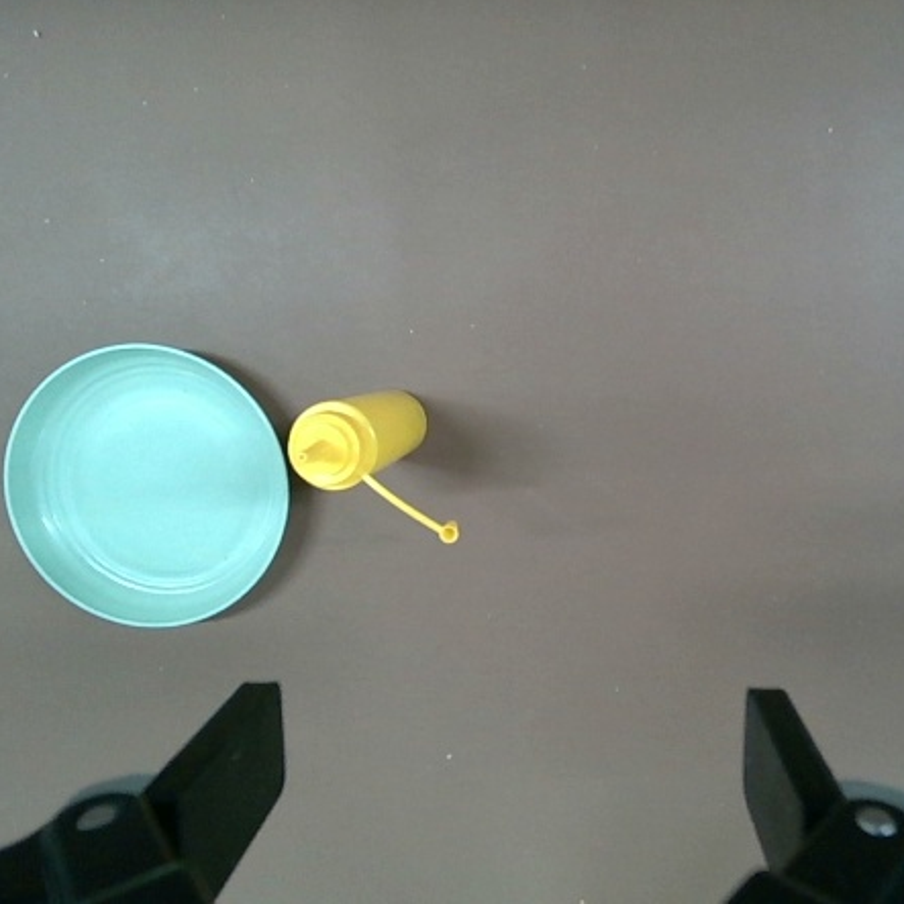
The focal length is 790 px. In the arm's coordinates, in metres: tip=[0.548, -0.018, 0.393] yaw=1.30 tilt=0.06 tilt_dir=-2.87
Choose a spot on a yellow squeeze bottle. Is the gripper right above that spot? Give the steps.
Yellow squeeze bottle: pixel (356, 437)
Spot straight below the gripper: (568, 463)
Offset right in the image ≈ -0.107 m
Offset up in the image ≈ 0.034 m
Image right, in the arm's axes = (cos(yaw), sin(yaw)) = (cos(1.30), sin(1.30)) = (0.267, 0.964)
Image up, in the arm's axes = (-sin(yaw), cos(yaw)) = (-0.964, 0.267)
Move = offset right × image right + offset up × image up = -0.107 × (0.267, 0.964) + 0.034 × (-0.964, 0.267) = (-0.061, -0.094) m
Goal = tip + move = (0.548, -0.018) + (-0.061, -0.094) = (0.487, -0.112) m
Distance to move = √((-0.061)² + (-0.094)²) = 0.112 m
Lined up (within 0.02 m)? 0.112 ≥ 0.02, so no
